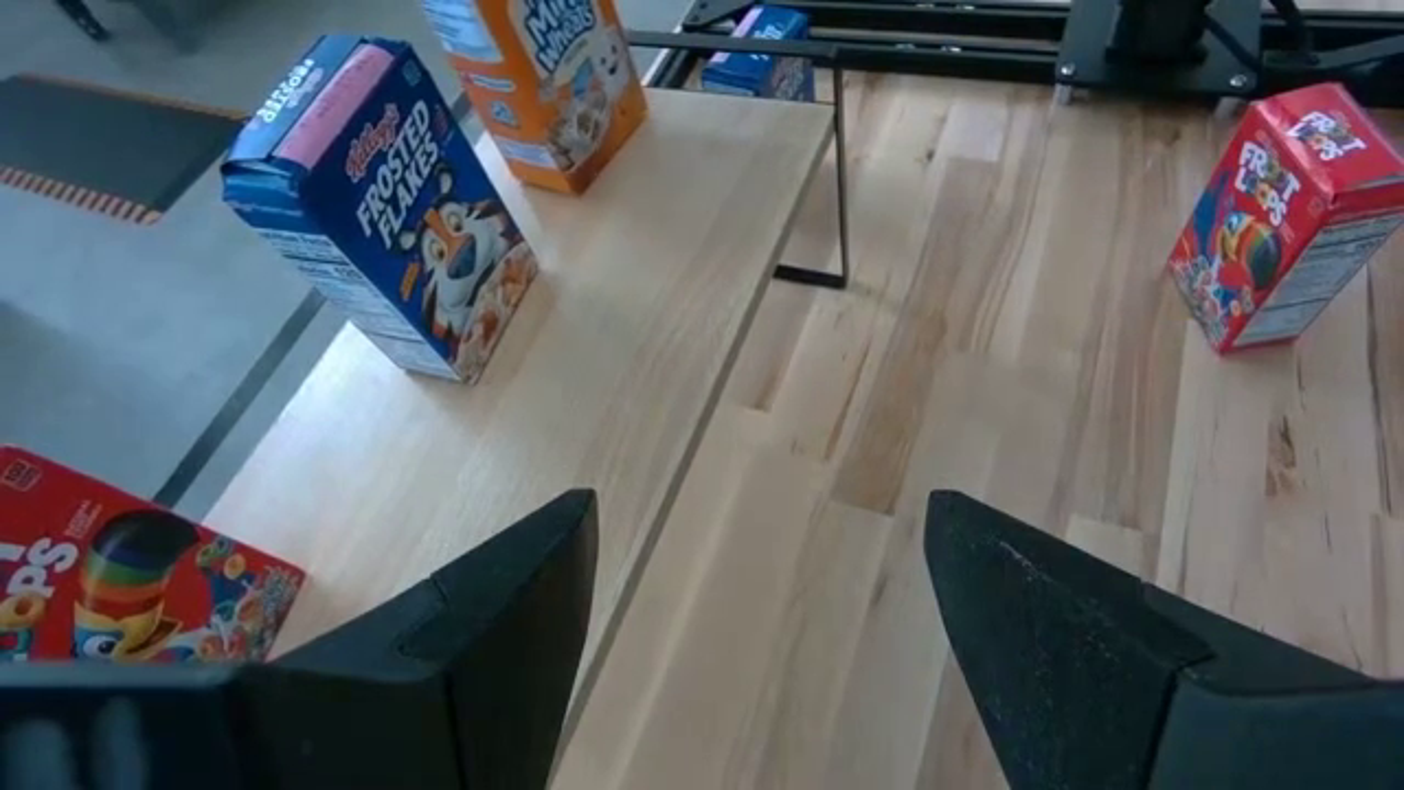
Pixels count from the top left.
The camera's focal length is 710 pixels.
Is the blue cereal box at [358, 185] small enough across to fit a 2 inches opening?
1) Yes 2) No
2) No
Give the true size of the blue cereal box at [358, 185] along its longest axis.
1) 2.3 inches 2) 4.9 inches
2) 4.9 inches
